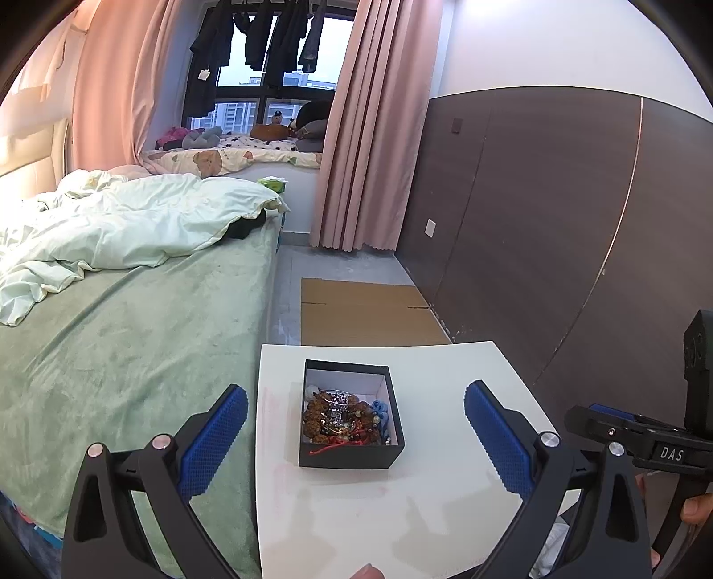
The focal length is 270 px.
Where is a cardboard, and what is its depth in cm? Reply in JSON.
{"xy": [340, 312], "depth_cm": 130.5}
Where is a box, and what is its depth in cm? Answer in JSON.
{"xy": [370, 382], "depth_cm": 35.2}
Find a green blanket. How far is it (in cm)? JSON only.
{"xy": [129, 352], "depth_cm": 31.8}
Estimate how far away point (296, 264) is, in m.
1.642
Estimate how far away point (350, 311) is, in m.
1.326
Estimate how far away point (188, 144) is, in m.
1.514
